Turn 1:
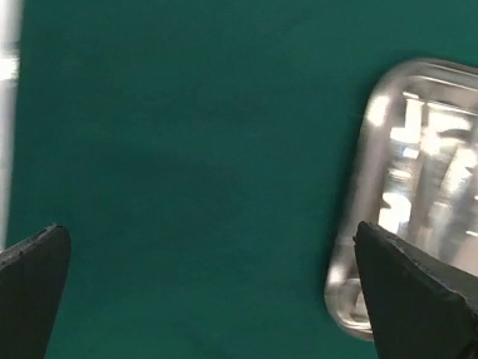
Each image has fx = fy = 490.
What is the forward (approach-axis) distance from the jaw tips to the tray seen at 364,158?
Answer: 10.1 cm
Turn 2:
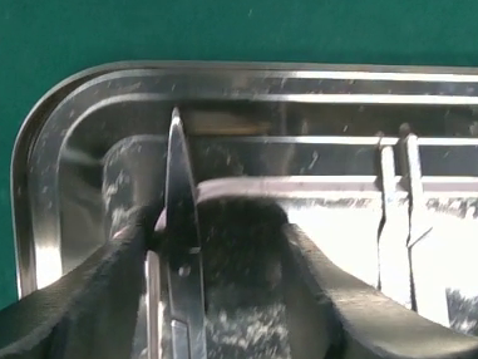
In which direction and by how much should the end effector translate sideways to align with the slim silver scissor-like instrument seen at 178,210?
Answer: left: 1.0 cm
